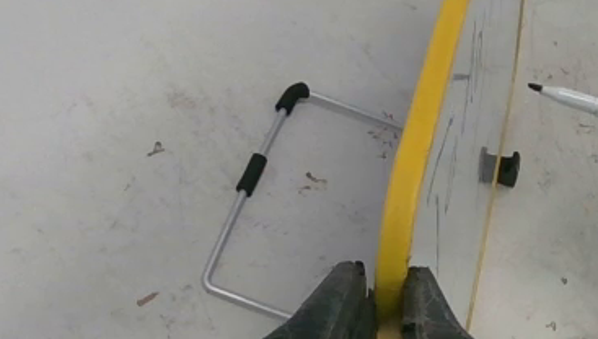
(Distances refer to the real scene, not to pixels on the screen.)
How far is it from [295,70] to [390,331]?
1.236 feet

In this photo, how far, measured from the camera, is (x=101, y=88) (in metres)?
0.448

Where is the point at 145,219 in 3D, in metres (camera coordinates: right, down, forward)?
(-0.084, 0.029, 0.415)

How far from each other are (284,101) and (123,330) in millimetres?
177

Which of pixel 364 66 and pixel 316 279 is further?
pixel 364 66

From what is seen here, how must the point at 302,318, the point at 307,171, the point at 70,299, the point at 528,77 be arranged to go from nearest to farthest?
1. the point at 302,318
2. the point at 70,299
3. the point at 307,171
4. the point at 528,77

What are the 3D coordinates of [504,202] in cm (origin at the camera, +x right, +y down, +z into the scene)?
(14.6, 2.4, 48.6)

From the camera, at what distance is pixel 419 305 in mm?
112

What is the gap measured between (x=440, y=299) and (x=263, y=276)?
1.003ft

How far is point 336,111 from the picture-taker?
0.485 metres

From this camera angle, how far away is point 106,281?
39.2cm

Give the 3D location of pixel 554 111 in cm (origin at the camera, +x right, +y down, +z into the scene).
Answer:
(20.5, -4.7, 54.3)

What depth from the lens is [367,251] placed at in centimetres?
44.0

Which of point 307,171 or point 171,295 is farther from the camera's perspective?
point 307,171

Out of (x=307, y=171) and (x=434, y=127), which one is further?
(x=307, y=171)

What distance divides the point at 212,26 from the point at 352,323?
16.08 inches

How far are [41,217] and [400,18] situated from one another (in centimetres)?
29.5

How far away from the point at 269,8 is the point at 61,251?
0.224m

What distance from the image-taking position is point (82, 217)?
40.6cm

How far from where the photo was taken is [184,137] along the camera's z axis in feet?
1.464

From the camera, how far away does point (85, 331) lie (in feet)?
1.239

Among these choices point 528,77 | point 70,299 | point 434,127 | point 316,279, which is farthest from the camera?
point 528,77

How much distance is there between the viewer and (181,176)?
1.420 ft
